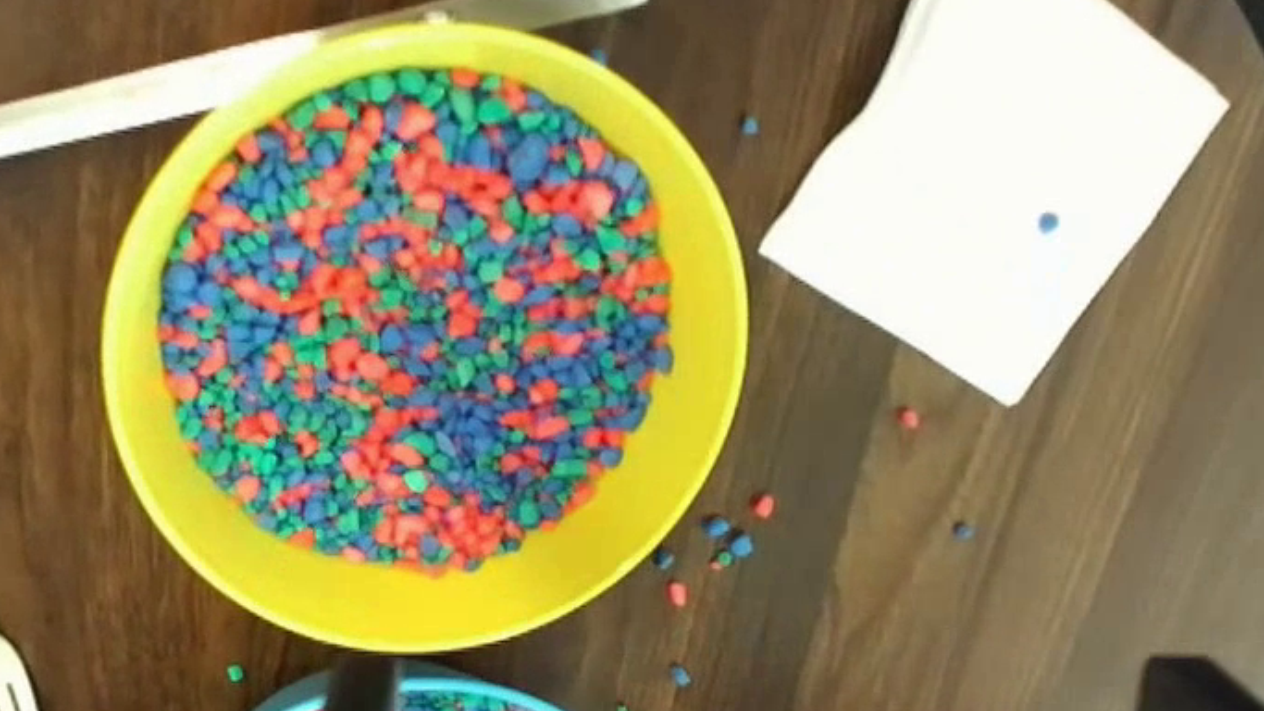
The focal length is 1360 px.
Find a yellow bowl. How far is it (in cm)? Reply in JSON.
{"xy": [371, 606], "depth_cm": 40.4}
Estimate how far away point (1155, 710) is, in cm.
15.6
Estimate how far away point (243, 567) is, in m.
0.391
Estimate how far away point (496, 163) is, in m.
0.374
